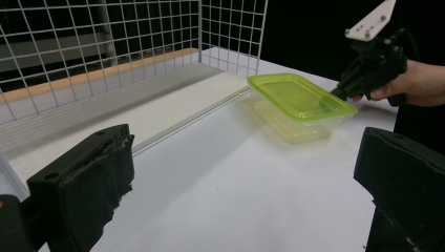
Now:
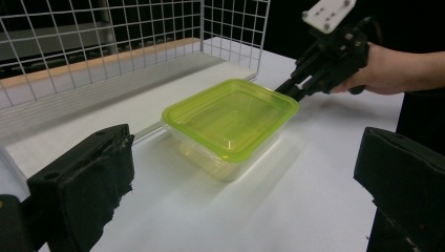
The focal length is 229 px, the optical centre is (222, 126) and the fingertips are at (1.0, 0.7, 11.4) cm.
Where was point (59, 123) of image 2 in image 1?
[60, 136]
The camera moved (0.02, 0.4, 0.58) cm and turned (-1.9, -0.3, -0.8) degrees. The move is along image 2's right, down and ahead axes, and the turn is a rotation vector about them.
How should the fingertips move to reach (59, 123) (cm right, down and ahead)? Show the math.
Match in image 1: (60, 136)
Lens distortion: small
Without the rotation = (60, 136) rotated by (1.9, 0.3, 0.8) degrees = (62, 126)
Disparity in x = 62 - 59 = 3 px, too small to triangulate
Estimated depth ≈ 27.6 cm
Right of the camera ≈ -19.9 cm
Down from the camera ≈ -0.3 cm
From the fingertips = (right, down, depth) - fingertips = (-19.9, -0.3, 27.6) - (1.0, 0.7, 11.4) = (-20.9, -1.0, 16.2) cm
Between the fingers? no
